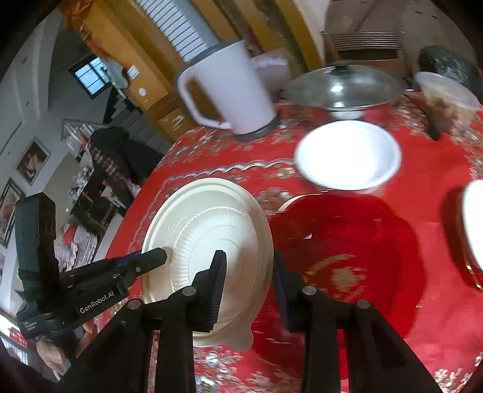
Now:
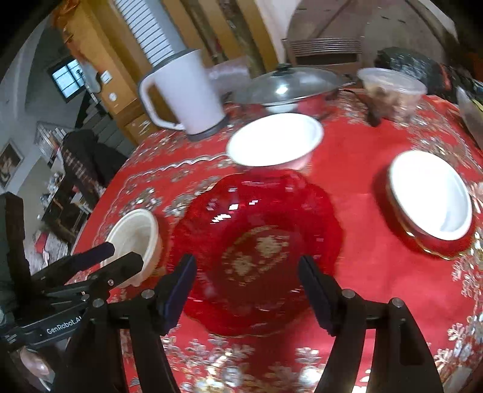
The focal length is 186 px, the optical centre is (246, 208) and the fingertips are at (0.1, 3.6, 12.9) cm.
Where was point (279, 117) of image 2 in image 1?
[347, 125]
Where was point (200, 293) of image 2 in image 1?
[263, 323]
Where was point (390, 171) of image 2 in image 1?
[462, 201]
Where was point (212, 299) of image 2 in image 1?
[276, 331]
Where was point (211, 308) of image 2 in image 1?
[275, 340]
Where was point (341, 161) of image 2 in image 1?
[408, 181]
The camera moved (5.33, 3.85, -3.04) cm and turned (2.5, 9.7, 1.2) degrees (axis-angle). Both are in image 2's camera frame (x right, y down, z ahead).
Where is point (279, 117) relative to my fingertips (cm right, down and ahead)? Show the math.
Match in image 1: (347, 125)
Lens distortion: too large to triangulate
Depth by eye ≈ 29.7 cm
Right of the camera ≈ 5.8 cm
Down from the camera ≈ -16.0 cm
From the fingertips = (right, down, depth) − fingertips = (5.8, -16.0, 29.7) − (0.1, 3.6, 12.9) = (5.7, -19.6, 16.8) cm
Would closing now pinch that exact spot? no
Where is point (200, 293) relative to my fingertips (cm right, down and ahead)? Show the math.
Match in image 1: (263, 323)
Lens distortion: too large to triangulate
Depth by eye ≈ 18.9 cm
Right of the camera ≈ -5.2 cm
Down from the camera ≈ 9.5 cm
From the fingertips = (right, down, depth) − fingertips = (-5.2, 9.5, 18.9) − (0.1, 3.6, 12.9) = (-5.3, 5.9, 6.0) cm
Would closing now pinch that exact spot? no
